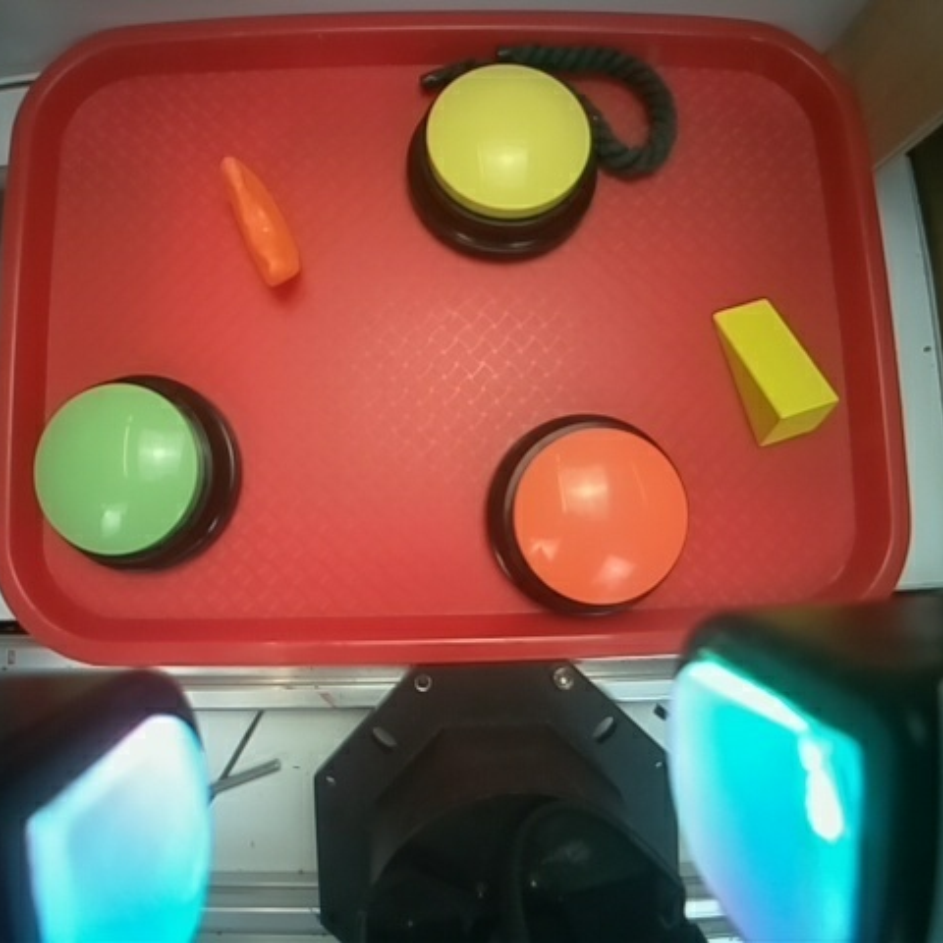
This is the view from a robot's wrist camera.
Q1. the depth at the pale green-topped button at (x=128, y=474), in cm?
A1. 26 centimeters

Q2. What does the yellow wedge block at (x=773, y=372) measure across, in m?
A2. 0.04 meters

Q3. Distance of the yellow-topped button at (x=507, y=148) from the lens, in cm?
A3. 29 centimeters

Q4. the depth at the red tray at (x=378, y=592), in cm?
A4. 30 centimeters

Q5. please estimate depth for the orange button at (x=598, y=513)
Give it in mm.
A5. 261 millimeters

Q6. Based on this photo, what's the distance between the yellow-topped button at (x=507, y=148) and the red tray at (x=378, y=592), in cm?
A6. 21 centimeters

